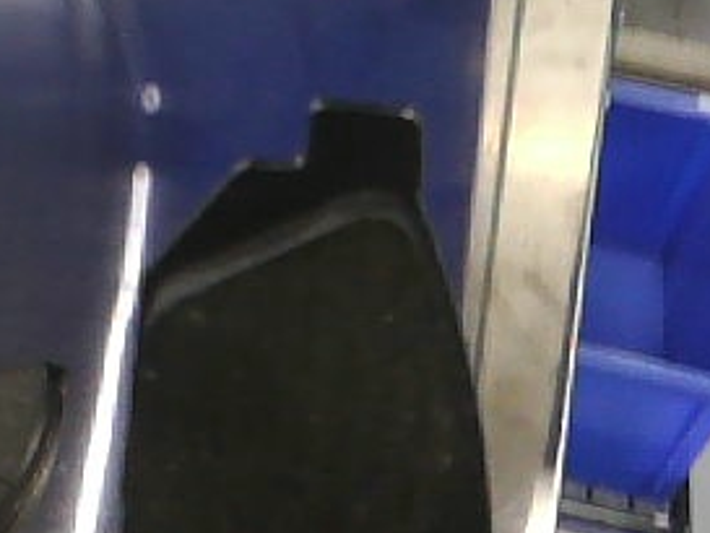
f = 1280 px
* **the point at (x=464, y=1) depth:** 62.9 centimeters
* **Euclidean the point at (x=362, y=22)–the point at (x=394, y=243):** 51.9 centimeters
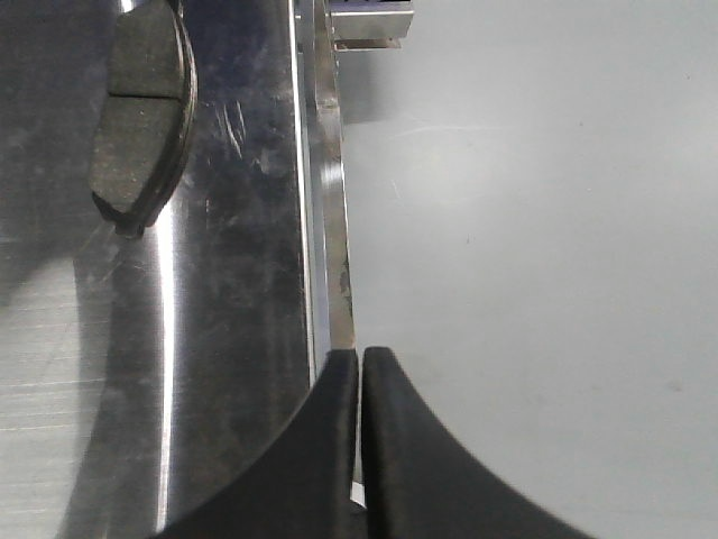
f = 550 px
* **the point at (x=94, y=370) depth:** 23.4 centimeters
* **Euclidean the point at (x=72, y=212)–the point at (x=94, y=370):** 7.0 centimeters
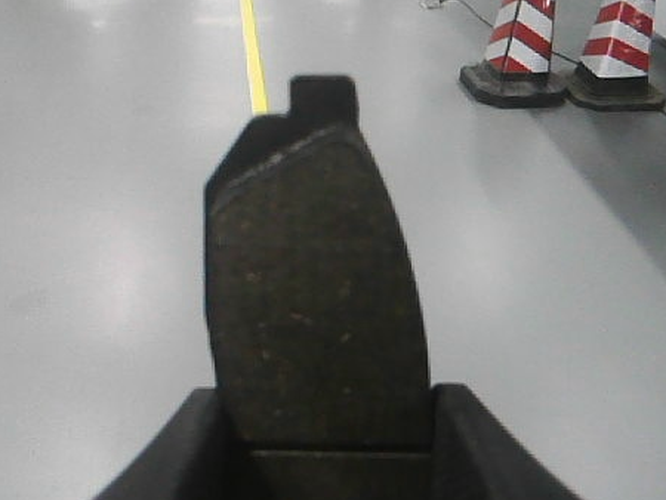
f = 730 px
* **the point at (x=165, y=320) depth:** 164.1 centimeters
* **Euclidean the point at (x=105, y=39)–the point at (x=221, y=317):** 332.8 centimeters
